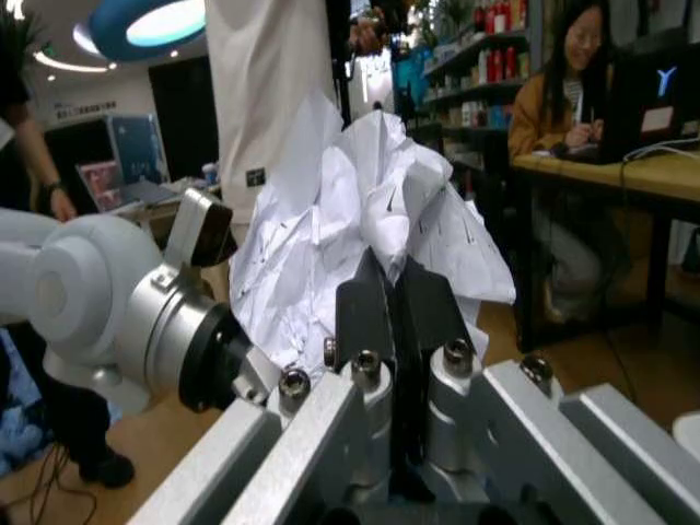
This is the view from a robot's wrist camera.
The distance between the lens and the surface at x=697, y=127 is 1.2 m.
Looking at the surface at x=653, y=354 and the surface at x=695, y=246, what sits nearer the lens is the surface at x=653, y=354.
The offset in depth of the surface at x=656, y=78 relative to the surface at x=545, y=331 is -0.7 m.
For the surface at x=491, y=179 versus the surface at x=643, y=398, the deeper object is the surface at x=491, y=179.
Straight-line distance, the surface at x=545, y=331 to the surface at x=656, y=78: 1.0 m.
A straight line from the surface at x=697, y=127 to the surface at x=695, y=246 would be 1.3 m long.
